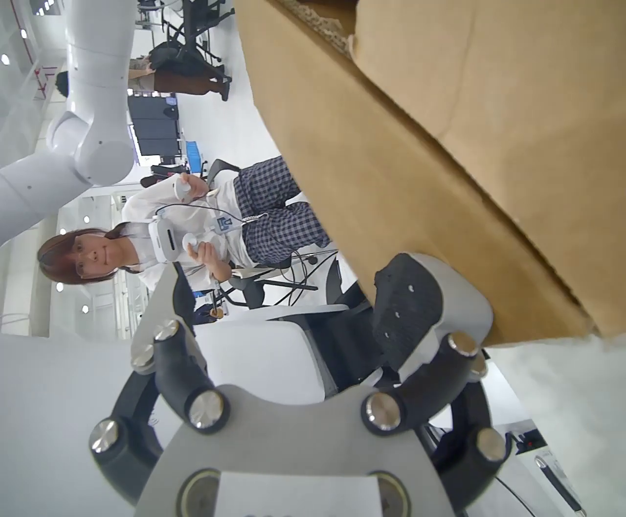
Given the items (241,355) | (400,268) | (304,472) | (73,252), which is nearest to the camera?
(304,472)

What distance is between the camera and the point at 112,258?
0.796m

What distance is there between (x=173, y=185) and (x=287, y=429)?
1.004 meters

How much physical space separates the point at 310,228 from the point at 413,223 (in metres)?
0.700

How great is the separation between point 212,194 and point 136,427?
99.7 cm

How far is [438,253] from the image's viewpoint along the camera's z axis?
0.090 m

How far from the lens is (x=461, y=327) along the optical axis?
0.076 metres

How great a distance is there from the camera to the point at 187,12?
2.020 metres

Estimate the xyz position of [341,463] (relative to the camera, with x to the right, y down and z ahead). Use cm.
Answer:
(0.9, 4.8, 5.1)

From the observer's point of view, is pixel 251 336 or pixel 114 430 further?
pixel 251 336

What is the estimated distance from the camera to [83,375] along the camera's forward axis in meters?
0.241

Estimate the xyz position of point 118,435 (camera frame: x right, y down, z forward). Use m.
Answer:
(-0.051, 0.051, 0.061)

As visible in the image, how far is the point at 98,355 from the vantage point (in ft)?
0.874

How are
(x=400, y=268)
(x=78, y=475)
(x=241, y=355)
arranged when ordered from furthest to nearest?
1. (x=241, y=355)
2. (x=78, y=475)
3. (x=400, y=268)

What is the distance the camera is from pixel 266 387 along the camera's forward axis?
317 millimetres

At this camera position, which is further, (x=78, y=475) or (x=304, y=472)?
(x=78, y=475)

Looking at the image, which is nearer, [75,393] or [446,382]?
[446,382]

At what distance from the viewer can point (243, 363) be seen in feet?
1.047

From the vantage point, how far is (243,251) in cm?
97.3

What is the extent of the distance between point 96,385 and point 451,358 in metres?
0.336

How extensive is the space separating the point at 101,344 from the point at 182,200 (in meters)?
0.718

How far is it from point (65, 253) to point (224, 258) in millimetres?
511

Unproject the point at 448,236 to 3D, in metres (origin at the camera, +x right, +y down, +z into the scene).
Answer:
(0.053, -0.006, 0.084)
